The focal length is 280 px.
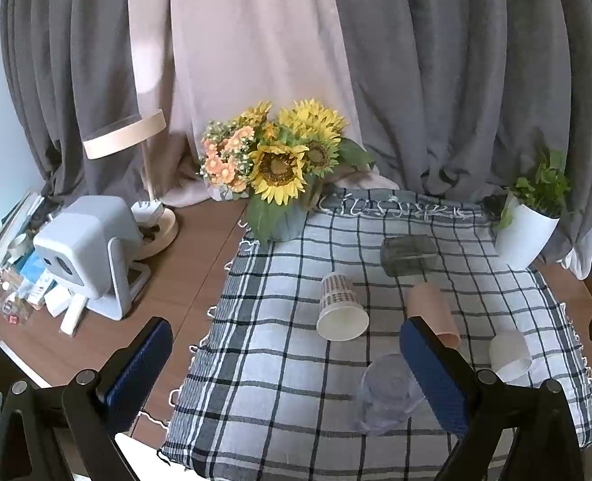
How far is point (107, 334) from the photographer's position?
0.388m

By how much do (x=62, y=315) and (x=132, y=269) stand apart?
195 millimetres

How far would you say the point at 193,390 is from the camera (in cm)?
32.5

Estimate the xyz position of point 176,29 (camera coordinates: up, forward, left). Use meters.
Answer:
(0.458, 0.426, 0.253)

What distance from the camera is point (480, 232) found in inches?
22.89

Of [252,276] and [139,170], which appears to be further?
[139,170]

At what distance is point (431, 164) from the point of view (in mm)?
579

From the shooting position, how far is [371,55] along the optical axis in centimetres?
44.8

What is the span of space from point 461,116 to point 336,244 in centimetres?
40.5

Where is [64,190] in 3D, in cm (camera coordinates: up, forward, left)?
(17.8, 71.3, 81.8)

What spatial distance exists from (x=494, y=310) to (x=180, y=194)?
800 millimetres

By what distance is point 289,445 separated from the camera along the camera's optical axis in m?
0.269

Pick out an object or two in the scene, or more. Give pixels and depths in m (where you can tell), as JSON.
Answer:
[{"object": "patterned paper cup", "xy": [341, 307], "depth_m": 0.358}, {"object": "dark glass", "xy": [407, 255]}, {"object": "pink cup", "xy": [430, 307], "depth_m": 0.357}, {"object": "clear plastic cup", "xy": [385, 393]}, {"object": "white cup", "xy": [509, 355], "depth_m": 0.282}, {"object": "lamp", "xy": [169, 229], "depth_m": 0.576}]

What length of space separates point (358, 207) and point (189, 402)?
1.763ft

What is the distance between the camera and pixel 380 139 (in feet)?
2.031

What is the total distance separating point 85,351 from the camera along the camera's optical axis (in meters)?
0.351

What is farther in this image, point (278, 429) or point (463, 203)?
point (463, 203)
